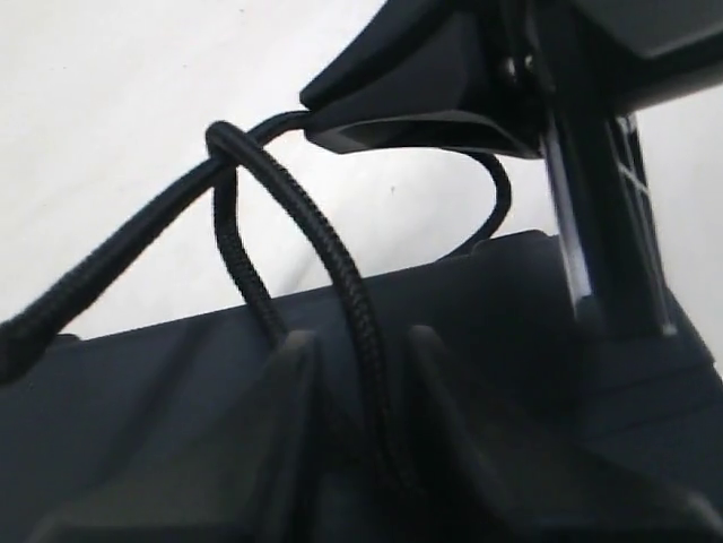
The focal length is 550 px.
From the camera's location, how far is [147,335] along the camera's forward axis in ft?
0.611

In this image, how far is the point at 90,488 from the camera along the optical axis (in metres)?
0.160

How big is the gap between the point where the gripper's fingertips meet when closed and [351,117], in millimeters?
71

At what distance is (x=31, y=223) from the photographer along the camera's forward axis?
0.940 feet

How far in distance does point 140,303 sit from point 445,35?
19.9cm

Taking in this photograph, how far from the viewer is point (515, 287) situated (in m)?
0.197

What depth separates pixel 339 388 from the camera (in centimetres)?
17.7

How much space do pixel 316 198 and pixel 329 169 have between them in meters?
0.022

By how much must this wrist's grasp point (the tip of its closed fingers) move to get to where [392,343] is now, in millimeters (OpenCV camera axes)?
(9, 0, 65)

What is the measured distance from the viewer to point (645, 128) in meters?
0.345

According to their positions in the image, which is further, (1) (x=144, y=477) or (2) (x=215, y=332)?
(2) (x=215, y=332)

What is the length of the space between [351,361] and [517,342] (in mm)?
55

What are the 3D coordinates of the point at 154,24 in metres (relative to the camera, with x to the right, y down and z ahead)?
(-0.140, -0.151, 0.382)

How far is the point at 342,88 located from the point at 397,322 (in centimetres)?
8.2

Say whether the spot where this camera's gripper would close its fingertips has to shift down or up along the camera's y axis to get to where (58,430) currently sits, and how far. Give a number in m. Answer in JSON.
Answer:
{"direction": "down", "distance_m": 0.024}

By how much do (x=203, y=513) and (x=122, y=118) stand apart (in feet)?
1.054

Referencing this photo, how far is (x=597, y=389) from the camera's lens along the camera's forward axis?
6.93 inches

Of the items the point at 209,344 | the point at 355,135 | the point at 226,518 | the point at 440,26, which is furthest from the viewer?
the point at 209,344

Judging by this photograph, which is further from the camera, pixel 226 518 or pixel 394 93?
pixel 394 93

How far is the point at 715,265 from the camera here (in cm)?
28.8

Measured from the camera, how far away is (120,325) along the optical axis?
0.259 m

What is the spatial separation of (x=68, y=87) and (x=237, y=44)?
4.27 inches

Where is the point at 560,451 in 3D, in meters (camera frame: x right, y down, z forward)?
(0.025, 0.025, 0.069)

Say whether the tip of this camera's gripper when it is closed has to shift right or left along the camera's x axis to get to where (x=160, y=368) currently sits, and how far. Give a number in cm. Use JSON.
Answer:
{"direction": "left", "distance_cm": 6.6}

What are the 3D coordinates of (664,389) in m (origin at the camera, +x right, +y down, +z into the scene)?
(0.096, 0.045, 0.177)

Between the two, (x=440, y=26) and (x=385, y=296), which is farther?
(x=385, y=296)

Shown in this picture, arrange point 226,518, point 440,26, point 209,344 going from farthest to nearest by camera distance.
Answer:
point 209,344, point 440,26, point 226,518
